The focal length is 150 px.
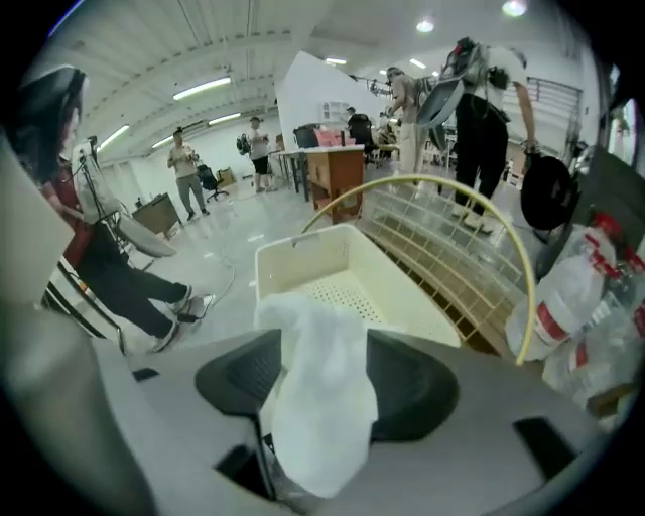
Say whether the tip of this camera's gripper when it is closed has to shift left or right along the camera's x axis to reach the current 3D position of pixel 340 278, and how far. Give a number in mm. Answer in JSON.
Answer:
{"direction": "right", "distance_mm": 60}

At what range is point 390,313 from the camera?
304mm

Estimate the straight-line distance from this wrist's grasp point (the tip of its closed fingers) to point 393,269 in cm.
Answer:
22.4

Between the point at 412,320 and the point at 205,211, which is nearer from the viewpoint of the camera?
the point at 412,320

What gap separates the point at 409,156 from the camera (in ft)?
4.774

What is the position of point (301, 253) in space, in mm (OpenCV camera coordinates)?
(-52, 1, 392)

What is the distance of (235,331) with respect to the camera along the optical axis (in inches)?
32.32

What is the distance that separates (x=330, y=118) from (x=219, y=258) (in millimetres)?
4858

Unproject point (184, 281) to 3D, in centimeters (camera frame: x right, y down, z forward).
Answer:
(-139.0, 29.0, 121.0)

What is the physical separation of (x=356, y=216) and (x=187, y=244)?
2.459 meters

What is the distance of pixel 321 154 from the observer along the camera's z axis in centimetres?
127.9

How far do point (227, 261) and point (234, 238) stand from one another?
0.479m

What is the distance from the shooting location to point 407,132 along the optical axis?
1295 mm

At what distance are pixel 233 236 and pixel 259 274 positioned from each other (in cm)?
182.4

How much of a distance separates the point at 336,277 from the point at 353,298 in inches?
3.42

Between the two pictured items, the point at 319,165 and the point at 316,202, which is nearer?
the point at 319,165

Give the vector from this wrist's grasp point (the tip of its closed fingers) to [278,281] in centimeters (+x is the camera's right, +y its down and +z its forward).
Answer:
(-11.1, 2.5, 29.3)

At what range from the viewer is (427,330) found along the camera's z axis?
210 mm

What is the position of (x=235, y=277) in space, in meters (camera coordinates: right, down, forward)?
(-0.755, 0.214, 1.206)

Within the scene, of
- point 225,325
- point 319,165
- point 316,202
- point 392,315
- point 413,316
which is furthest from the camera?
point 316,202

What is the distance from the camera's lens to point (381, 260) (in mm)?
305

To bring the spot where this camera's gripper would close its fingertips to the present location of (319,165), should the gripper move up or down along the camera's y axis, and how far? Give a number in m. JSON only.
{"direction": "up", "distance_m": 0.949}

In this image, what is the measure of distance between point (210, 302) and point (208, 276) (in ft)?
1.198

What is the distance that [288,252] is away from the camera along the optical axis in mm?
378

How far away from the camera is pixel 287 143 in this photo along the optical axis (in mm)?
3514

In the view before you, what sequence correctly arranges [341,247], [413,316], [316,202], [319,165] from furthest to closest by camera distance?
1. [316,202]
2. [319,165]
3. [341,247]
4. [413,316]
